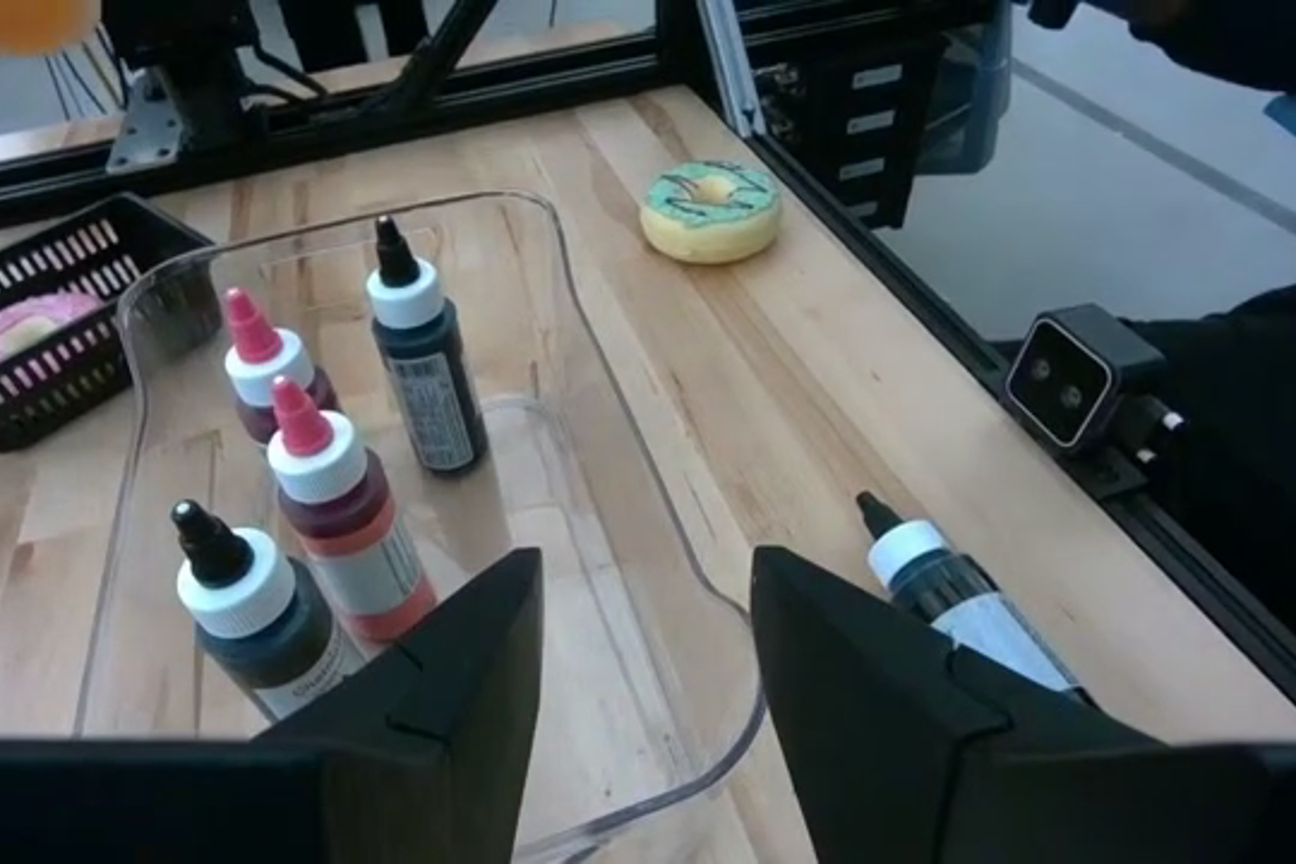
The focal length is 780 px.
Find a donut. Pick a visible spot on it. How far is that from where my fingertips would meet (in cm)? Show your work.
Where the fingertips would meet: at (655, 575), depth ≈ 11.0 cm
Donut: at (711, 207), depth ≈ 44.4 cm
Ahead = object depth − fingertip depth = 44.4 − 11.0 = 33.4 cm
Right of the fingertips ≈ 6.3 cm
Down from the fingertips ≈ -15.1 cm
Straight-line distance = √(ahead² + right² + down²) = √(33.4² + 6.3² + (-15.1)²) = 37.2 cm
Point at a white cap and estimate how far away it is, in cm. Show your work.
Location: (236, 608)
Opposite edges: (193, 615), (281, 557)
Apparent size = √((281 − 193)² + (615 − 557)²) = 105 px
True size ≈ 2.6 cm
Distance = focal length × true size ÷ apparent size = 780 × 2.6 ÷ 105 = 19.3 cm
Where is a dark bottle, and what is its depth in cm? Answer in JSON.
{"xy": [937, 579], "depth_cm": 26.4}
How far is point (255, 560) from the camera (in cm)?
20.9
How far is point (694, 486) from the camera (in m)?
0.34
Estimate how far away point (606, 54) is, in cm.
64.1
